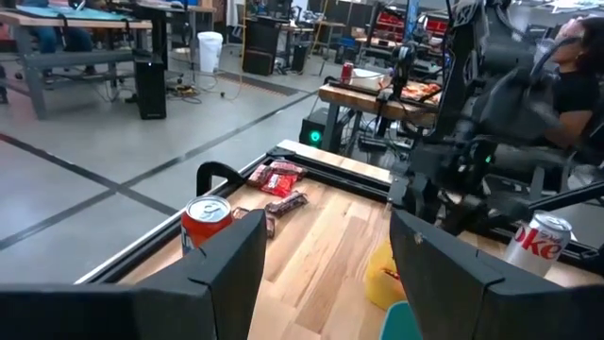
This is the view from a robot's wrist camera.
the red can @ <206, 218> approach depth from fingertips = 23.4 cm.
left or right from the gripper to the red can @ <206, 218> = Left.
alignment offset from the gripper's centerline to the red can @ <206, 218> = 13.0 cm to the left, 12.4 cm down.
